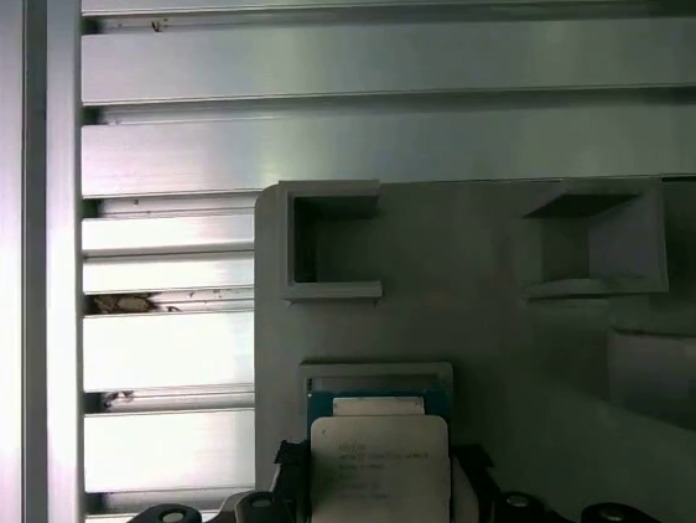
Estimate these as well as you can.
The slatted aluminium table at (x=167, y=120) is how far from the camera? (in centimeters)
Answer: That's 21.0 centimeters.
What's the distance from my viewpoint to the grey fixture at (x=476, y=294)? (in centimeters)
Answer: That's 19.5 centimeters.
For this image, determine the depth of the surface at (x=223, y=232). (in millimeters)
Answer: Somewhere near 203 millimeters.
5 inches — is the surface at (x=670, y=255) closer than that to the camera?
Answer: no
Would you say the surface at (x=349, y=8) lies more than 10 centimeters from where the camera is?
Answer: yes
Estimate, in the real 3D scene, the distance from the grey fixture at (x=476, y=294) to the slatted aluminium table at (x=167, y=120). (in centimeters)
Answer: Looks like 14.8 centimeters.
